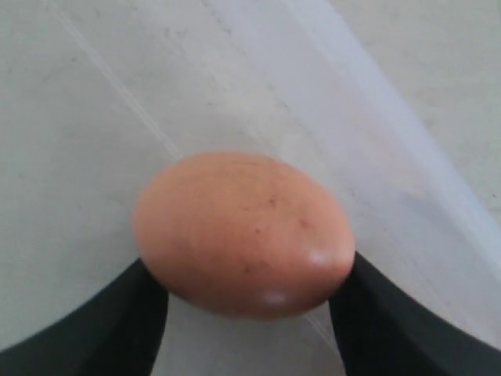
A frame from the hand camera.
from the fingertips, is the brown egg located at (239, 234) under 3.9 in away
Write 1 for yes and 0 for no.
1
